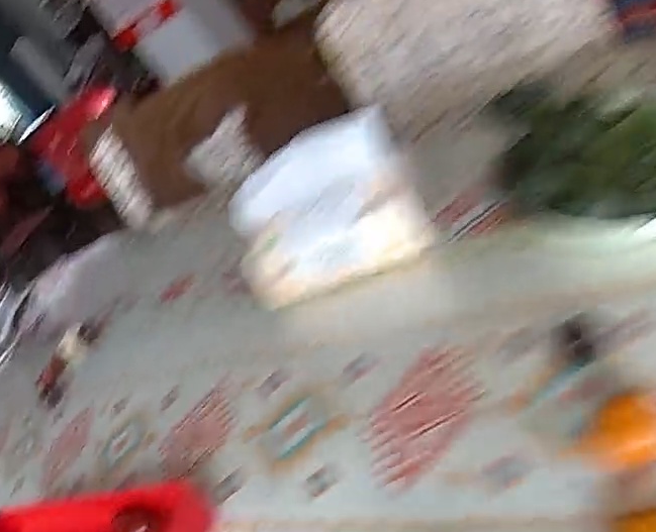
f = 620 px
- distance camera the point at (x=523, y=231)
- 0.434 m
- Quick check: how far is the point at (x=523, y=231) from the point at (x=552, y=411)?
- 0.165 m
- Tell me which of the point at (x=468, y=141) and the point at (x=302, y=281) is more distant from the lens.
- the point at (x=468, y=141)
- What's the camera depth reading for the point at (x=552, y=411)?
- 0.305 m
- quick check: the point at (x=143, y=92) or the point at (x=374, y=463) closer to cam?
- the point at (x=374, y=463)
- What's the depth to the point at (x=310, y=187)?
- 0.493 m
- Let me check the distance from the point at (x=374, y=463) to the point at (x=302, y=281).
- 0.197 m
